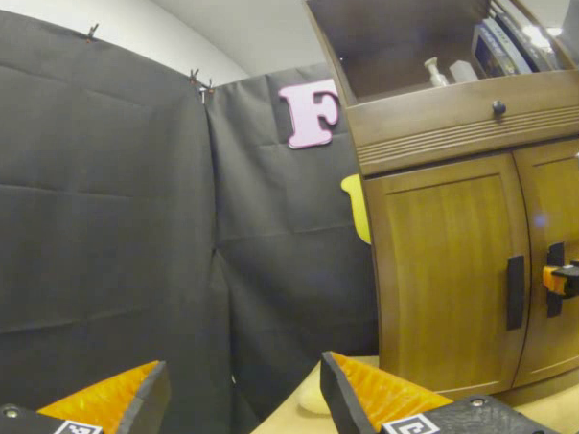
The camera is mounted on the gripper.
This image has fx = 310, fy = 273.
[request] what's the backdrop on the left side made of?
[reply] It's dark cloth hung up like a curtain, with visible creases.
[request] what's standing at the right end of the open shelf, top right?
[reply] a few books
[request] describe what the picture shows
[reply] A gripper with orange-padded fingers faces a wooden cabinet with an open top shelf, next to a dark cloth backdrop with a pink letter F and a yellow shape on it.
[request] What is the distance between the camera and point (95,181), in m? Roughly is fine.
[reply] 0.94
